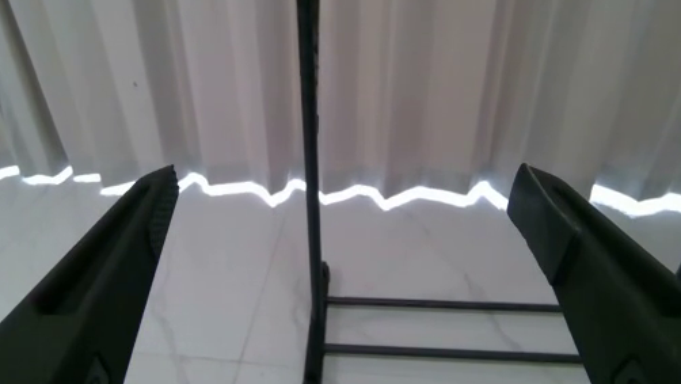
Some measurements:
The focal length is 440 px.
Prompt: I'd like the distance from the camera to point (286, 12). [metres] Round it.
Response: It's about 1.14 m away.

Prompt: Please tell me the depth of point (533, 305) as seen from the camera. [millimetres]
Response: Its depth is about 1065 mm.

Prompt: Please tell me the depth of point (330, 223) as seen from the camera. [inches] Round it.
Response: Roughly 51 in.

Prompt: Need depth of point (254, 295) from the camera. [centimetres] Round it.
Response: It's roughly 107 cm from the lens.

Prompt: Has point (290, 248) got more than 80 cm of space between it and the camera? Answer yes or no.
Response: Yes

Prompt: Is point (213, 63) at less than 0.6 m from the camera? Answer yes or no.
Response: No

